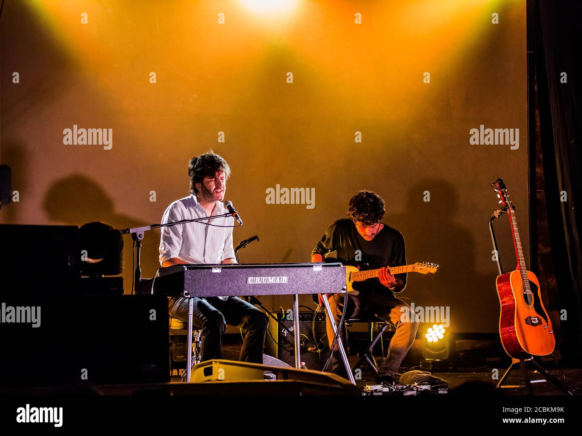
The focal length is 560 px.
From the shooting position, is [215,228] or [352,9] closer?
[215,228]

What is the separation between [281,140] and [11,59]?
8.78 ft

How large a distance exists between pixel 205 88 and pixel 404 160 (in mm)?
2128

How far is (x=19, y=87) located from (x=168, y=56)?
1.43 meters

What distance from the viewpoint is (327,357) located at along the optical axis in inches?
178

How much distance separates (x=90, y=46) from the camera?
538 centimetres

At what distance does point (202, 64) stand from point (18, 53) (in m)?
1.72

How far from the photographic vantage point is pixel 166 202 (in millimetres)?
5401

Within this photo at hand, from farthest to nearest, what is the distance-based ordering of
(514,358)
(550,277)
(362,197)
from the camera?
(550,277) > (362,197) > (514,358)

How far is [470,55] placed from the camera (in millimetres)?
5823

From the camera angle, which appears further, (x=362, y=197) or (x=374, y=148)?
(x=374, y=148)

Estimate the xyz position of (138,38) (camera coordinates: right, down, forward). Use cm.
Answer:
(-149, -175, 545)

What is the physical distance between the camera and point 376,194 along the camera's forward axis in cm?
478

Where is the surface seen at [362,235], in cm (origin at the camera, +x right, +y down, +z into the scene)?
(62, 15, 483)

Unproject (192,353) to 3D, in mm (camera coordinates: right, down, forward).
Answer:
(-726, 999, 4097)

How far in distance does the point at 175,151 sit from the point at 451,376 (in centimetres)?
329

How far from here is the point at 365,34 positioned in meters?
5.72

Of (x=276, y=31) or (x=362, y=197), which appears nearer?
(x=362, y=197)

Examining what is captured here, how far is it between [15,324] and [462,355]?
14.4 feet

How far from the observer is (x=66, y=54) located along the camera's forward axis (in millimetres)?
5349

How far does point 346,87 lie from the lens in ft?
18.7

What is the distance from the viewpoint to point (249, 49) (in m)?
5.59

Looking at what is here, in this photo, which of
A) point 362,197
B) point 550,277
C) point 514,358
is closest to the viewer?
point 514,358
